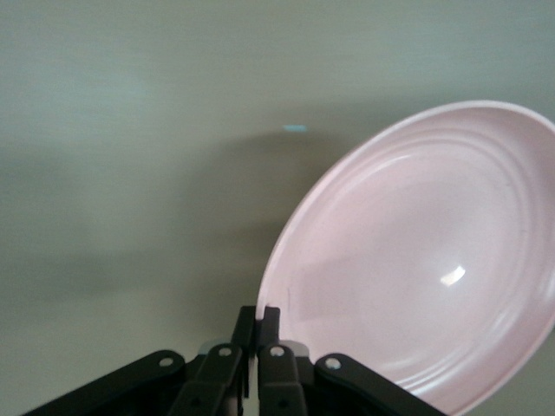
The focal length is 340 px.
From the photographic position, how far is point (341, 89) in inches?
10.24

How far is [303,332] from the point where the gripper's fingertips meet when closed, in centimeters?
2.9

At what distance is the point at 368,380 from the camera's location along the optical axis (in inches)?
4.04

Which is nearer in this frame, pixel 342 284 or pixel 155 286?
pixel 342 284

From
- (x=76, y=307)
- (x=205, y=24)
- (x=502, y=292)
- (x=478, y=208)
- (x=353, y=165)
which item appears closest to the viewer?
(x=353, y=165)

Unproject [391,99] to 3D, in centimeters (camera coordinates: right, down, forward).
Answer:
(8.9, -9.0, 26.7)

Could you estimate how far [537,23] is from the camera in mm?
262

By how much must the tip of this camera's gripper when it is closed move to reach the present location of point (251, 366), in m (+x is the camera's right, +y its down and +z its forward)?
(-0.002, 0.004, -0.022)

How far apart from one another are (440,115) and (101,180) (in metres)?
0.24

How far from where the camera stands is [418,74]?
26.4cm

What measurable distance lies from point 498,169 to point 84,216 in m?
0.28

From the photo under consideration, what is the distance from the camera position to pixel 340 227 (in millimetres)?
165

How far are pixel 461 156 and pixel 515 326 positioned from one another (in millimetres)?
121

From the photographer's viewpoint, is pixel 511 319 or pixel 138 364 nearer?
pixel 138 364

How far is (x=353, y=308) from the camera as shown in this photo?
18.4 cm

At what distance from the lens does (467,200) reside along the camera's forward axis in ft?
0.56

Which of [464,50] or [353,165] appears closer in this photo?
[353,165]

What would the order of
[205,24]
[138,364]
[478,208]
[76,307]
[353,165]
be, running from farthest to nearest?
[76,307] > [205,24] > [478,208] > [353,165] > [138,364]

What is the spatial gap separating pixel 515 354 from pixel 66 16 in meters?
0.37

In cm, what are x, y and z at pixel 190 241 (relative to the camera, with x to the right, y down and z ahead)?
(-7.6, 2.5, 28.3)

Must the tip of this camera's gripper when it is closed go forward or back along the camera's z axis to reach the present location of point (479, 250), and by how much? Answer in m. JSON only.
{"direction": "forward", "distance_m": 0.019}

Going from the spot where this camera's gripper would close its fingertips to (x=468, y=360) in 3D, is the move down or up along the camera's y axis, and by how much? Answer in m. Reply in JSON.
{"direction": "down", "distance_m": 0.030}

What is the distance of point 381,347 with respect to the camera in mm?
197

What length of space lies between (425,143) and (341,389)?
0.11m

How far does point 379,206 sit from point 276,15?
0.545 feet

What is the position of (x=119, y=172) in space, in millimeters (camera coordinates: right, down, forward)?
(-125, -31, 259)

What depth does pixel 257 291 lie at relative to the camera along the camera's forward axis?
0.999 feet
